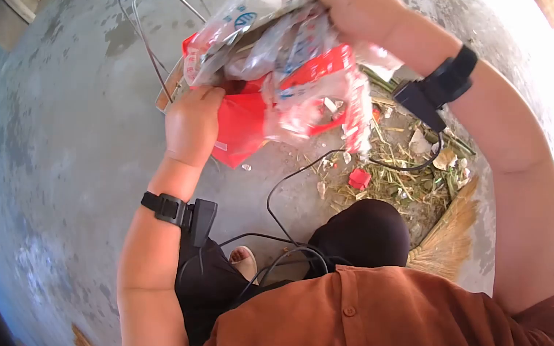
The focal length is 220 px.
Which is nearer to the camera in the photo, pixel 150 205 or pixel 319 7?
pixel 319 7

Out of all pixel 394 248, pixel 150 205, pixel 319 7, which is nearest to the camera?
pixel 319 7

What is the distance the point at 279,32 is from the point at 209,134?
163 mm

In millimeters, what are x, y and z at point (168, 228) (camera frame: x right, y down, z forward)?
(-141, 74, 261)

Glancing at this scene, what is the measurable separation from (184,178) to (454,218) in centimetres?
102.3

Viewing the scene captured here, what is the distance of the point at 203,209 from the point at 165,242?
0.241 ft

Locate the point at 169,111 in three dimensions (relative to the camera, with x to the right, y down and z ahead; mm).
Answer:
(-153, -83, 281)

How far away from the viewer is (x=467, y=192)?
2.418 feet

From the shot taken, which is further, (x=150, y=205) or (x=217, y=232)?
(x=217, y=232)

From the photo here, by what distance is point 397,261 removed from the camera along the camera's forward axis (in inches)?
14.13

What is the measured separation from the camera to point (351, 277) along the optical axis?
24.1 cm

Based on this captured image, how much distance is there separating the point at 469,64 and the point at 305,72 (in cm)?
18.5

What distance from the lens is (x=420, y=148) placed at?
782 millimetres

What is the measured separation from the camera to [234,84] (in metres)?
0.40

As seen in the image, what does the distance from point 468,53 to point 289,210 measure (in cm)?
68.1

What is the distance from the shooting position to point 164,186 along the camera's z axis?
0.27 m

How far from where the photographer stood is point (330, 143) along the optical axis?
0.75m

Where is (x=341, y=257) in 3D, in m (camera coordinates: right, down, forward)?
(0.109, 0.150, 0.362)

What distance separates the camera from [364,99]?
0.26 m

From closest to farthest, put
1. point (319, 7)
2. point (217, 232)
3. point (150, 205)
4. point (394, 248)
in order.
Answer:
point (319, 7), point (150, 205), point (394, 248), point (217, 232)

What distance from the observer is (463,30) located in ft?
2.65

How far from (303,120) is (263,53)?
16.5cm

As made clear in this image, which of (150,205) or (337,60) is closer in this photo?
(337,60)
